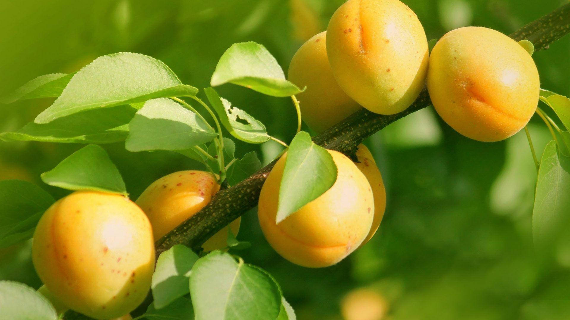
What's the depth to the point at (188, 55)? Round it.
The point at (188, 55) has a depth from the camera of 38cm.
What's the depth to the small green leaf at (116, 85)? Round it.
The small green leaf at (116, 85) has a depth from the camera of 26cm.
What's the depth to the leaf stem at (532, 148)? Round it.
The leaf stem at (532, 148) has a depth from the camera of 32cm.
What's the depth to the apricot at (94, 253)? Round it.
The apricot at (94, 253) has a depth from the camera of 24cm.
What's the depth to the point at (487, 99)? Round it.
The point at (487, 99) has a depth from the camera of 27cm.
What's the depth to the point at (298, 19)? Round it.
The point at (298, 19) has a depth from the camera of 39cm.
